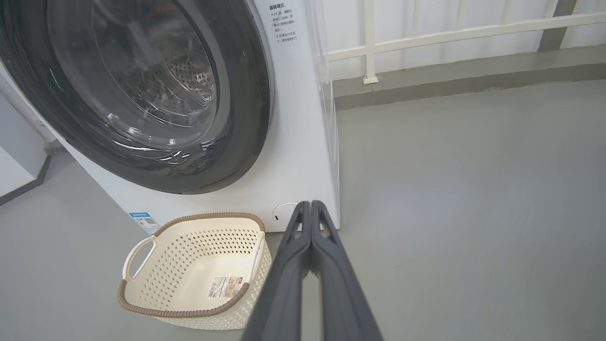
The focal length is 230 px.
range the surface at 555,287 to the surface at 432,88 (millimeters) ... 873
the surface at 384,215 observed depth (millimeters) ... 591
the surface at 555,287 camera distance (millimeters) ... 383
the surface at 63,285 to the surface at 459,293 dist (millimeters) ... 999
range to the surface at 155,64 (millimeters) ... 397
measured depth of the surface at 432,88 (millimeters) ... 1028
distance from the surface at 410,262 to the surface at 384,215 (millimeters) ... 135
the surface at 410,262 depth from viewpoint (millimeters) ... 481
